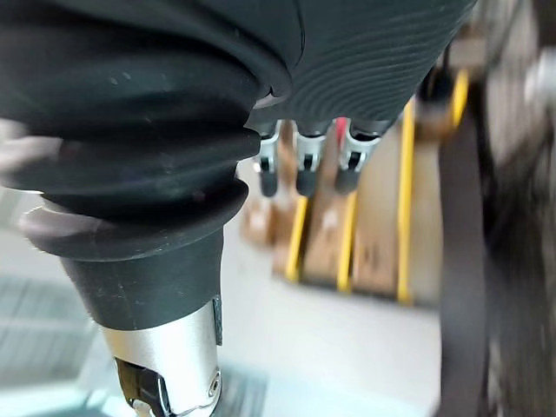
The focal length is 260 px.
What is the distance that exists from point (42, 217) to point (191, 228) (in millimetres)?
33

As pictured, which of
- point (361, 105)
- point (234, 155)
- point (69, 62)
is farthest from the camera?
point (361, 105)

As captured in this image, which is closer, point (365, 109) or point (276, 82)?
point (276, 82)

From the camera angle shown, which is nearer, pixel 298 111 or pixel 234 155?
pixel 234 155

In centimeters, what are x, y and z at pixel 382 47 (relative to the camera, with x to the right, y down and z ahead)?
(2.5, -4.0, 6.0)

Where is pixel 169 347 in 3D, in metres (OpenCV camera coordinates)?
(-0.033, 0.040, 0.083)

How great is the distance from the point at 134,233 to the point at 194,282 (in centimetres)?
2.7

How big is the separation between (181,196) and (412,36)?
2.49 inches

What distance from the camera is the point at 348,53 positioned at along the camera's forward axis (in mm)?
62

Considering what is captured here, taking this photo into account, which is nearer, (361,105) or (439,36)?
(439,36)

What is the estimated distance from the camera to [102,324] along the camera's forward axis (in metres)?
0.077

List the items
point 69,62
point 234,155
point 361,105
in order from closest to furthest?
point 69,62
point 234,155
point 361,105

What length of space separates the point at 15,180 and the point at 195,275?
46 mm

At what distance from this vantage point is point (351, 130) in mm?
129

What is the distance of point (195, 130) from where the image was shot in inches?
2.12

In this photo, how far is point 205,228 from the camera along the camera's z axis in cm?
6.6

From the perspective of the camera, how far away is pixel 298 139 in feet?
0.523

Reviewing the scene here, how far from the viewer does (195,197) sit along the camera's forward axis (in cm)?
6.5

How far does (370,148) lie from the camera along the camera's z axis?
0.452ft

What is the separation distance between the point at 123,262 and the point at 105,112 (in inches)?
1.45

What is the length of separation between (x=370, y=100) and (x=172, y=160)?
6.6 cm

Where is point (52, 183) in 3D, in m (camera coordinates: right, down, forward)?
(-0.042, -0.007, 0.049)

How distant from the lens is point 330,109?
0.291 feet
